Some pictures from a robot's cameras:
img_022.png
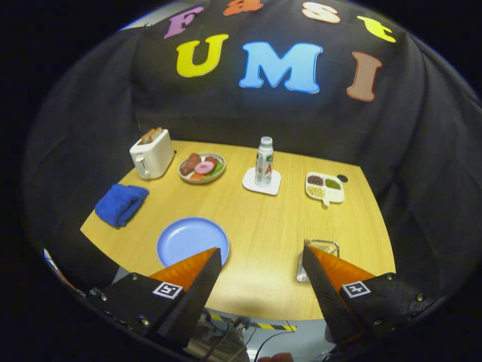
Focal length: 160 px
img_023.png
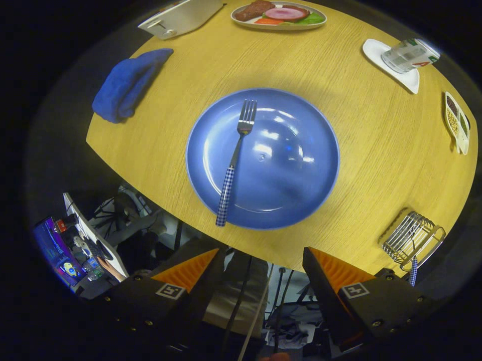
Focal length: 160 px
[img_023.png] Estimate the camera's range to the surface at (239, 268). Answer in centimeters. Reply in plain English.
Maybe 47.0 centimetres.
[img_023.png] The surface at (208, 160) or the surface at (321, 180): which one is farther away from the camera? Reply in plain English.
The farther one is the surface at (208, 160).
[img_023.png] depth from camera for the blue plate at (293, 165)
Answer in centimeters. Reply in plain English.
21.4 centimetres from the camera.
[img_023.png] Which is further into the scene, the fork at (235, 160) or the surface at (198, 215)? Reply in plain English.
That would be the surface at (198, 215).
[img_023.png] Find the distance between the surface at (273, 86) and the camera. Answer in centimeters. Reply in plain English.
Around 20.3 centimetres.
